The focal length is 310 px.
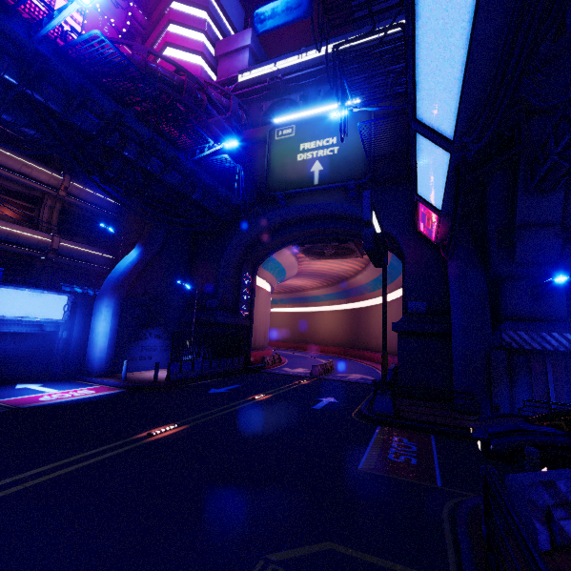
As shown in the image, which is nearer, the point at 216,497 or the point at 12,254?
the point at 216,497

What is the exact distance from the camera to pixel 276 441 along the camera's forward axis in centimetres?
903

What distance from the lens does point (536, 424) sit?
7.66 meters

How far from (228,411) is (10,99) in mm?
14172

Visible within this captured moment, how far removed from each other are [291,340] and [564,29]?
57.4 meters

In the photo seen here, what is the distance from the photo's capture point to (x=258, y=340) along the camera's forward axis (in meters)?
30.8

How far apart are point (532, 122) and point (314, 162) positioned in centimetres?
1179

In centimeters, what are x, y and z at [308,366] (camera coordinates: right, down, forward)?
(233, 823, 3097)

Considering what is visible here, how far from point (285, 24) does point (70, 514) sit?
156 ft

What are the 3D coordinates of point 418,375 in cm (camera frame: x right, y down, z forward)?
(718, 485, 1650)

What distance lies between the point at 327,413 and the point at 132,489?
8335 millimetres

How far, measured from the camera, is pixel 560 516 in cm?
477

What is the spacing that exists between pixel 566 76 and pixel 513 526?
15.0 metres

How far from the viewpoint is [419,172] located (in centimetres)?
1155

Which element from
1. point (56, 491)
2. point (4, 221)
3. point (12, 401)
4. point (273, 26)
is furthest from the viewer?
point (273, 26)

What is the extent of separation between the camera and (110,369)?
17762 millimetres

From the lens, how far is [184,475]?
6674mm

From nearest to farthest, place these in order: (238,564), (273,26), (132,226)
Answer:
(238,564)
(132,226)
(273,26)

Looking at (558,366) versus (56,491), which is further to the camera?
(558,366)

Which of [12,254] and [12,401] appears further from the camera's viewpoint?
[12,254]

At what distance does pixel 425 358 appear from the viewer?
16.5 meters

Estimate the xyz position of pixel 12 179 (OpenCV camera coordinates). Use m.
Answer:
(-17.99, -6.99, 20.18)

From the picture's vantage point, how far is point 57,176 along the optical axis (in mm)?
21932
